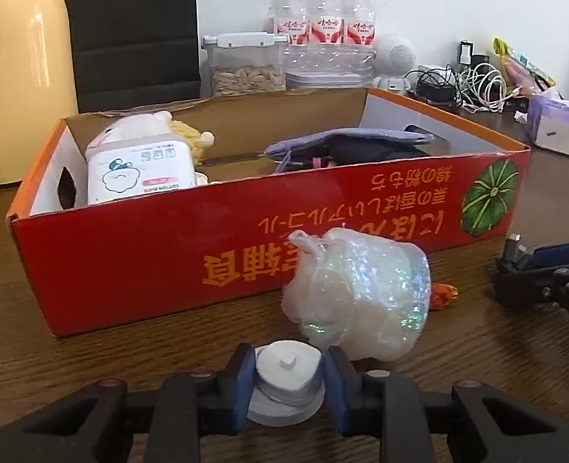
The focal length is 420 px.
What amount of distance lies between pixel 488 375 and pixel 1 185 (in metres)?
0.48

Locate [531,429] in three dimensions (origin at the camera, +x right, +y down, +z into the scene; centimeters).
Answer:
(5.3, 4.2, 7.1)

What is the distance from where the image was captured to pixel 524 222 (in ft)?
1.04

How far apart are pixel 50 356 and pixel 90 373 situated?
2.9 centimetres

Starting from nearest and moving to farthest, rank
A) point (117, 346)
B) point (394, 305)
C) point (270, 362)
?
point (270, 362)
point (394, 305)
point (117, 346)

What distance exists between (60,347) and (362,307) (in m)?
0.15

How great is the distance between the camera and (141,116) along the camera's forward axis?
0.27 metres

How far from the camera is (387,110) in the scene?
1.365ft

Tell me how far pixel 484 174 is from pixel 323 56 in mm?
480

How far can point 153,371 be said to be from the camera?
0.585ft

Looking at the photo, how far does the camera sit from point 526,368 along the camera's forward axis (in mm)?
177

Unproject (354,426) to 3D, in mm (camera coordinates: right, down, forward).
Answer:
(17, 48, 94)

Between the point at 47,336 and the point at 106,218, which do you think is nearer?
the point at 106,218

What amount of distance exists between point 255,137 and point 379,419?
0.36m

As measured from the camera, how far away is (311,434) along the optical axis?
0.15 metres

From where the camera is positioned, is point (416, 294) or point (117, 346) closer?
point (416, 294)

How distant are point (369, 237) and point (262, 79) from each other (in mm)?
451

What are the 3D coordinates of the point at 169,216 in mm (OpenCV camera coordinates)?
(-51, -7, 182)

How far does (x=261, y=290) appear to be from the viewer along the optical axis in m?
0.23

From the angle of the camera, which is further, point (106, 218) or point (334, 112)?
point (334, 112)

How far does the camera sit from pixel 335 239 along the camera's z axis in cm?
16.3

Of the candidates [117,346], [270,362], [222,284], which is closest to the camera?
[270,362]

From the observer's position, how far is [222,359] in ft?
0.61
